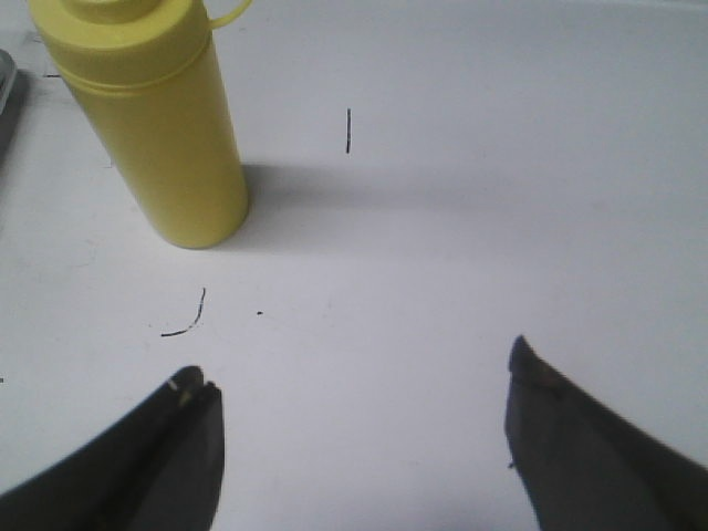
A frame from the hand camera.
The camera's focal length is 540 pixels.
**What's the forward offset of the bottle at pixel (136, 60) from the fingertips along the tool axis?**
11.8 cm

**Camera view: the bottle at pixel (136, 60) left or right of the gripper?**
Left

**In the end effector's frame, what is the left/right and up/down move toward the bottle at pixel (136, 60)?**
8.3 cm to the left / 6.6 cm up

